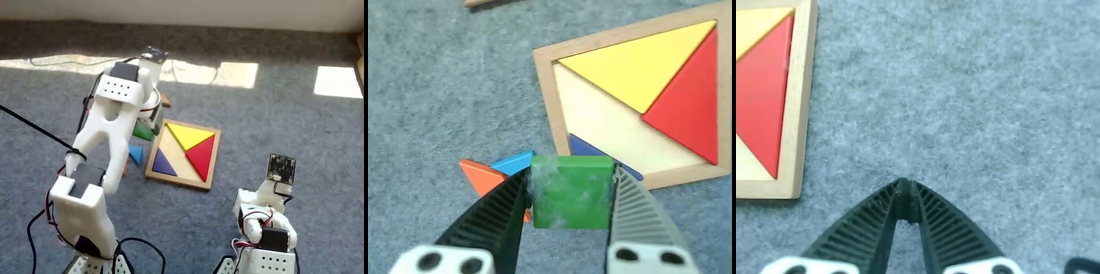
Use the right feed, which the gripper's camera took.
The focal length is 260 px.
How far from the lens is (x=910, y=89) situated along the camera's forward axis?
0.15m

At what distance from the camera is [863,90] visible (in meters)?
0.15

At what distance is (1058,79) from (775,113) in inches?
6.24

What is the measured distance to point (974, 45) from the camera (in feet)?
0.50

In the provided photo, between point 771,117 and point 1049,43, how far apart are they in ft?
0.53

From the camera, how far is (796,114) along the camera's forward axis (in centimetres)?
14.2

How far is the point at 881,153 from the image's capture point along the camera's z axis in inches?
5.69

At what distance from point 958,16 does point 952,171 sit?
93mm

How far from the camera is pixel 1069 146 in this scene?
13.8cm

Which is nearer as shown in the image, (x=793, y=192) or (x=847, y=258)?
(x=847, y=258)

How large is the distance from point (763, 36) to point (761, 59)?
0.050 feet

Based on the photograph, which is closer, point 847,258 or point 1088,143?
point 847,258

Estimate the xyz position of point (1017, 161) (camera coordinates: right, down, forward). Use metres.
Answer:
(0.050, 0.013, 0.139)

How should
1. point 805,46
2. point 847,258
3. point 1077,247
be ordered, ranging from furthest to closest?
point 805,46 > point 1077,247 > point 847,258

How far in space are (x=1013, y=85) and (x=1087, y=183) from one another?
0.07 m

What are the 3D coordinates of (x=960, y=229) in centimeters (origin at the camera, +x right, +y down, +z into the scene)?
(1.3, 3.3, 9.3)

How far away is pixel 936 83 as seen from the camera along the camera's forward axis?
0.490 ft

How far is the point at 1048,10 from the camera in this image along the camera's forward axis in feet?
0.50

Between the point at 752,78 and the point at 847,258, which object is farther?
the point at 752,78

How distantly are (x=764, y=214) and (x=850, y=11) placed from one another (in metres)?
0.13

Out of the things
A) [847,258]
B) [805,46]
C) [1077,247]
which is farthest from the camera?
[805,46]

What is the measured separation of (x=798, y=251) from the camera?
0.454ft

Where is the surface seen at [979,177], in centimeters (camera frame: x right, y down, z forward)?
(3.0, 2.2, 13.9)
